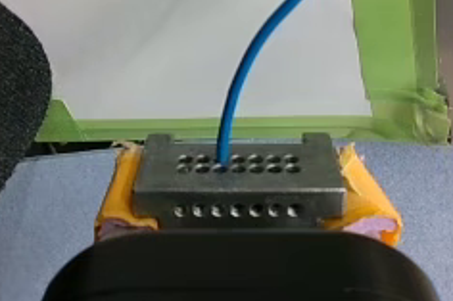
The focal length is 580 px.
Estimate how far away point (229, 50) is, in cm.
38.2
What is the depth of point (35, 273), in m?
0.560
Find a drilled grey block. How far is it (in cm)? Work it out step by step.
Pixel: (279, 190)
Edges: (137, 181), (342, 181)
Apparent size = 342 - 137 = 205 px
Actual size ≈ 4.2 cm
Depth = focal length * actual size / apparent size = 580 * 4.2 / 205 = 11.9 cm
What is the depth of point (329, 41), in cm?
35.4
